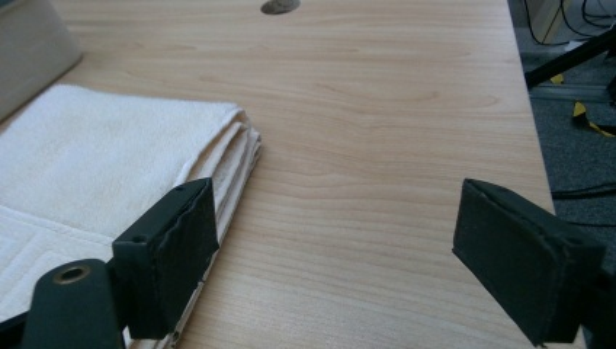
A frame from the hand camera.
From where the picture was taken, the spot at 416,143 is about 21 cm away.
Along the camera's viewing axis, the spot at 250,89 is 28 cm out.
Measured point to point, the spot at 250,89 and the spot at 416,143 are 15 cm apart.
